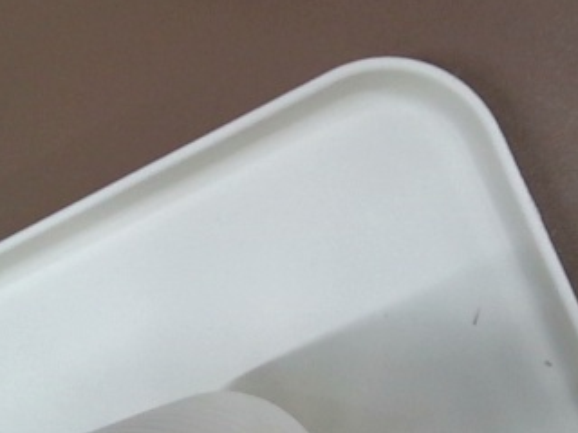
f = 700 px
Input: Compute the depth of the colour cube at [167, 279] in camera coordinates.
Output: I don't see the colour cube anywhere in the frame.
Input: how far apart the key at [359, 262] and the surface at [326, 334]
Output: I can't find the key in this picture.
